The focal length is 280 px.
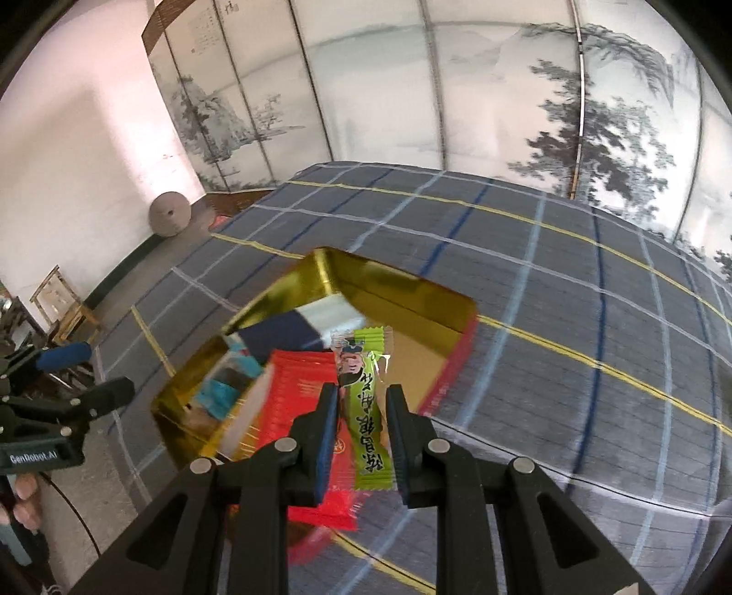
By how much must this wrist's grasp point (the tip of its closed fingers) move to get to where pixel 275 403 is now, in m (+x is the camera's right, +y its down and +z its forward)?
(-0.049, 0.013, 0.021)

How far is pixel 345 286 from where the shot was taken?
305 mm

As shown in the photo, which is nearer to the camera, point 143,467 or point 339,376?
point 339,376

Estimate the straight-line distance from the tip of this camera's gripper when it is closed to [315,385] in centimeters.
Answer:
4.1

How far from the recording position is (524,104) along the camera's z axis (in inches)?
22.23

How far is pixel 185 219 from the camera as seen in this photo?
2308 mm

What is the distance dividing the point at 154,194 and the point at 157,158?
0.385 m

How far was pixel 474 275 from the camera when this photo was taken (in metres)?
0.288

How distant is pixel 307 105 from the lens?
37.09 inches

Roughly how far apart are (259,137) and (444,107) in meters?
0.986

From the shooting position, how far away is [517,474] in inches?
2.36

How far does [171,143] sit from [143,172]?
41.3 cm

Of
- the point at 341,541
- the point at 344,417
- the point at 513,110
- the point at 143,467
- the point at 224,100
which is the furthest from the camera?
the point at 224,100

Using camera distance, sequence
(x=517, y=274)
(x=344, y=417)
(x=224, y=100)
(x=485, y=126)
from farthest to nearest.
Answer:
(x=224, y=100) → (x=485, y=126) → (x=517, y=274) → (x=344, y=417)

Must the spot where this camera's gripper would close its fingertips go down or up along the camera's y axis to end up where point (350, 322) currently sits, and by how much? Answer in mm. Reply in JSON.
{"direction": "up", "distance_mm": 32}

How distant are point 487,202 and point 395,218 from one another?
0.155m

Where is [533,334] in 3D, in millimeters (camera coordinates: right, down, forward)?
(159, 16, 223)

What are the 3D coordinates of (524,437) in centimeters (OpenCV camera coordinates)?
(12.0, 8.9, 16.8)

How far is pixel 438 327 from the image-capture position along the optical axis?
0.811 feet

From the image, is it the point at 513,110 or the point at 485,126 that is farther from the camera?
the point at 485,126

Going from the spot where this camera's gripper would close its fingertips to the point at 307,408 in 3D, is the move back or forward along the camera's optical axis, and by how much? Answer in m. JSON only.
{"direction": "forward", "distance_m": 0.020}

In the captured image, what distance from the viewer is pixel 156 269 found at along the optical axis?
1921 mm

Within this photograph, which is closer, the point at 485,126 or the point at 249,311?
the point at 249,311

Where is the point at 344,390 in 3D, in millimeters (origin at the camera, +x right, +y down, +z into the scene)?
(-7, 30, 114)

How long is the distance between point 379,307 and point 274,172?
4.754 ft

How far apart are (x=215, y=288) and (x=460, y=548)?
0.403 metres

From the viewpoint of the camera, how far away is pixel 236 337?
0.737 feet
